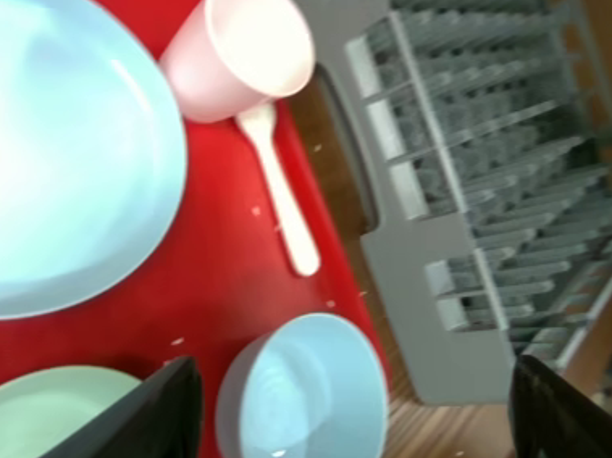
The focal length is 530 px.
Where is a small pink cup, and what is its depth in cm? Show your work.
Location: (254, 55)
Endpoints: (165, 75), (302, 14)
Size in the image = sqrt((302 - 165)^2 + (75 - 14)^2) = 150 px
Actual size ≈ 9.3 cm
Distance from the camera = focal length * actual size / size in the image = 530 * 9.3 / 150 = 32.9 cm
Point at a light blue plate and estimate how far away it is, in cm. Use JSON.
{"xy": [16, 154], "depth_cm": 27.2}
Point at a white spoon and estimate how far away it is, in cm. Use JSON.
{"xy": [301, 241], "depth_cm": 38.9}
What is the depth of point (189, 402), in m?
0.089
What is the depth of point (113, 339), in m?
0.286
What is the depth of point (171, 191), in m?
0.312
